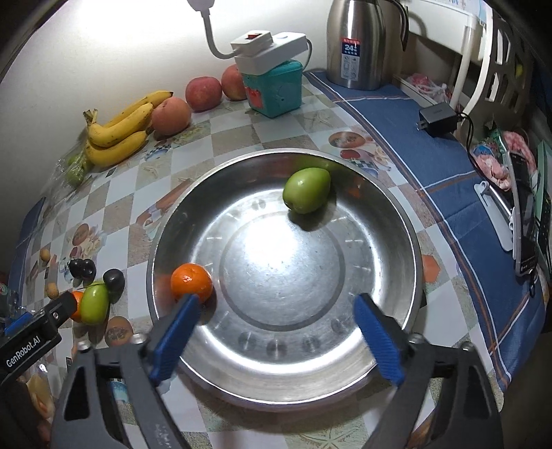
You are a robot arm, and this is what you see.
If you slide a card upward over the picture from the bottom, which of the orange seen at (190,278) or the green apple seen at (307,187) disappears later?
The green apple
From the viewpoint of someone looking back toward the camera, is the green apple seen at (307,187) left of the orange seen at (190,278)?
Yes
